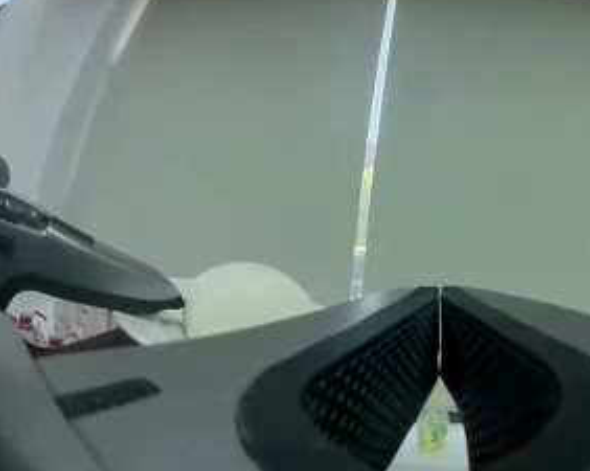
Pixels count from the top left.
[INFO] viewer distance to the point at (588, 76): 87 cm
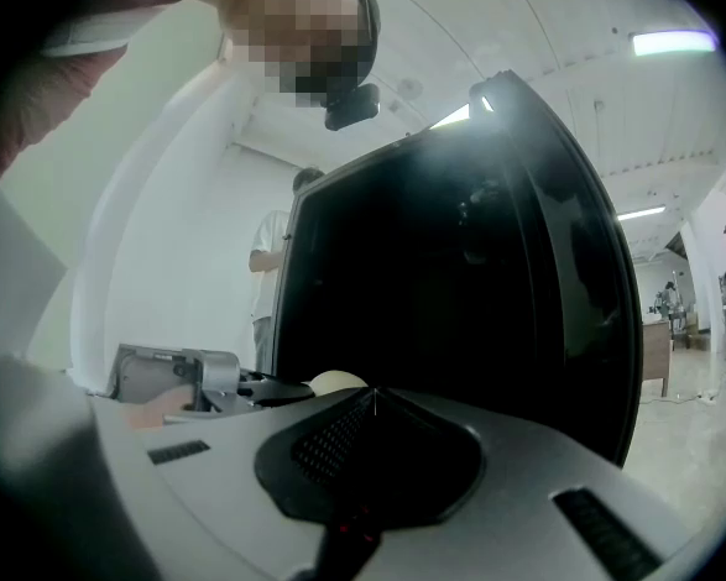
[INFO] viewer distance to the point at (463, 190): 21 cm
